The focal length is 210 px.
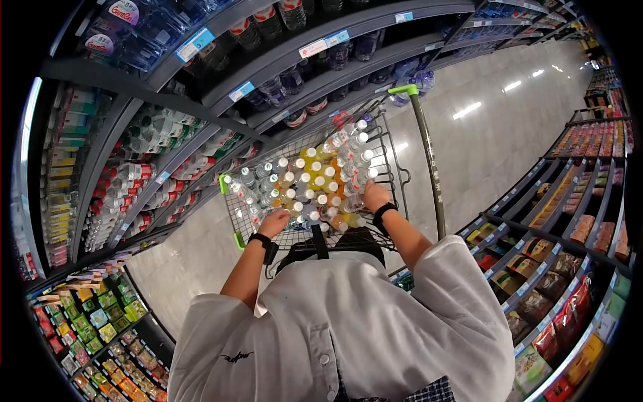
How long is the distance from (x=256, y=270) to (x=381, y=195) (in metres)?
0.413

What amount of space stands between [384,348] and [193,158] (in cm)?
108.7

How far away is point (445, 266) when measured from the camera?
1.023 feet

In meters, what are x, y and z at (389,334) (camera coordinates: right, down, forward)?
(0.075, 0.161, 0.202)

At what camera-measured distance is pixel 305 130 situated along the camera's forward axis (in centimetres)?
137.1

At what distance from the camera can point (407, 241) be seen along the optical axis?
1.417ft

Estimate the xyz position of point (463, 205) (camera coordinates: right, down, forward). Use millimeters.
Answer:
(1222, 47, 1545)

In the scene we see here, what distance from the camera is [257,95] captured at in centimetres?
73.2

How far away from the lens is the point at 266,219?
1.968 ft

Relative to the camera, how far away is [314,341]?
0.198 m

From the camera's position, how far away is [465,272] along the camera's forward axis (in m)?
0.273

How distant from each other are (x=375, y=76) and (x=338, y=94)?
29.6 centimetres

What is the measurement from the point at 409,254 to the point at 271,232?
1.217 feet

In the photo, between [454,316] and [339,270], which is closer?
[454,316]

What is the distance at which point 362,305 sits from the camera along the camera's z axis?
0.866 feet

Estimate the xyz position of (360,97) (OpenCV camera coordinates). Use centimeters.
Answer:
(24.1, -73.2, 133.0)

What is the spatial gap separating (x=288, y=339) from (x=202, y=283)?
2.162m

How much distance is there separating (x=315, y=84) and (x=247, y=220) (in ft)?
2.444

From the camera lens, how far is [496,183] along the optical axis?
155.5 centimetres
